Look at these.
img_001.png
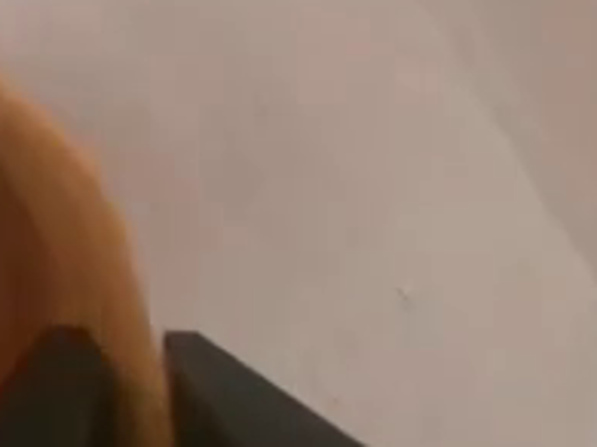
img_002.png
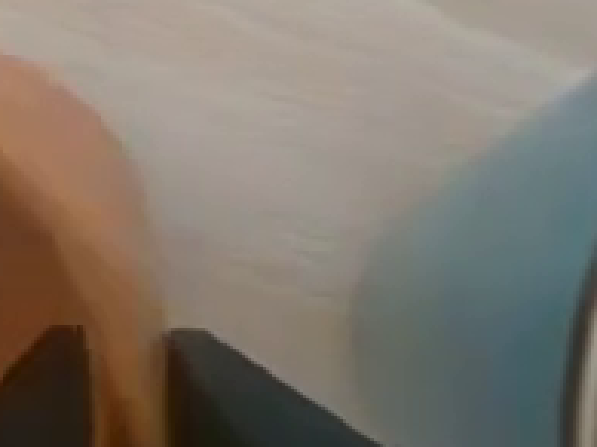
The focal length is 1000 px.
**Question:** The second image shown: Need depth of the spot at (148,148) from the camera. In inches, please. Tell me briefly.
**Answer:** Roughly 7.6 inches from the viewpoint.

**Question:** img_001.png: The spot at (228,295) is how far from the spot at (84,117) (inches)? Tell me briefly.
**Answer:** Around 1.7 inches.

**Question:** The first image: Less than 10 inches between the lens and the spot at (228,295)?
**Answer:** Yes.

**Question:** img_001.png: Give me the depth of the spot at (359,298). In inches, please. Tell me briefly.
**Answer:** 7.7 inches.

